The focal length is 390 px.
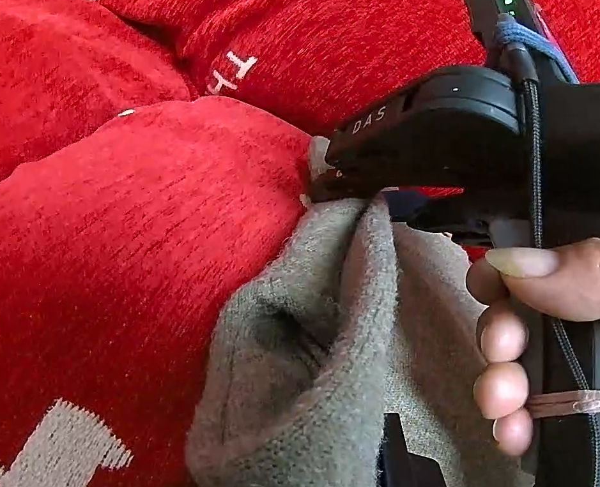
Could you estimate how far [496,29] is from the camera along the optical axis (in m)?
0.107

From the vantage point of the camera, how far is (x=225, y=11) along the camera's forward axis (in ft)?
0.980

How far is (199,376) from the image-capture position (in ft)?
0.368

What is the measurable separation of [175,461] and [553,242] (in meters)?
0.122

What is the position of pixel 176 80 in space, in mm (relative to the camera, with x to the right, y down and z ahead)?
(-116, -155, 334)

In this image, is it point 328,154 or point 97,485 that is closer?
point 97,485

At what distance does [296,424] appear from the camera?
0.072m

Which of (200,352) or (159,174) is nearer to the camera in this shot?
(200,352)

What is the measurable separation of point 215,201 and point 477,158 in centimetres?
12.2

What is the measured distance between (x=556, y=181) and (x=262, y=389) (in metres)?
0.096

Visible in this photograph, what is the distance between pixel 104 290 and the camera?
0.119 m

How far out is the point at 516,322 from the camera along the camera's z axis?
0.322ft

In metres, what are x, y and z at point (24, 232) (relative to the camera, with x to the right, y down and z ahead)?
(-0.103, -0.010, 0.122)

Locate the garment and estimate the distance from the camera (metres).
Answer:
[297, 431], 0.071 metres

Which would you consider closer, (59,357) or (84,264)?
(59,357)

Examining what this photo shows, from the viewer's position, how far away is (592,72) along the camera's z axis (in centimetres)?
24.6

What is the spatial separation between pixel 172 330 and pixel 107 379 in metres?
0.028

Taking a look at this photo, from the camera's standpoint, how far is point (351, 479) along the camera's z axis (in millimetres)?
68
